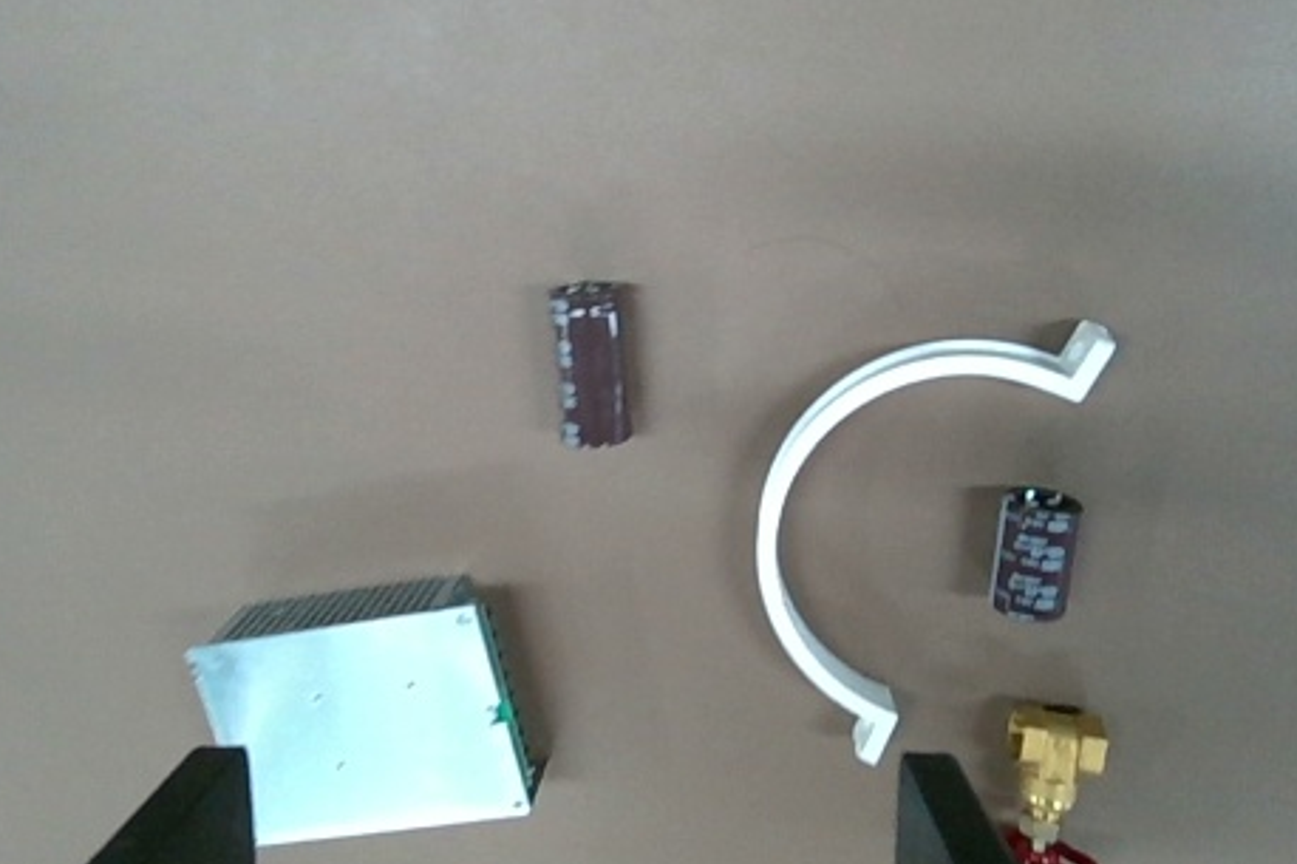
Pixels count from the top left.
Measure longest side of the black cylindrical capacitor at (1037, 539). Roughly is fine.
51 millimetres
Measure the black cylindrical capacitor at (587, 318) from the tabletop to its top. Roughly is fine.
26 millimetres
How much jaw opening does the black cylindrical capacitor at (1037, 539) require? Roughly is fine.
28 millimetres
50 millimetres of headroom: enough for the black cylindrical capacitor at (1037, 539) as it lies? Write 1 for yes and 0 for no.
1
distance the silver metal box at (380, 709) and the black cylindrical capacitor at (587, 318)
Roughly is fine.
188 millimetres
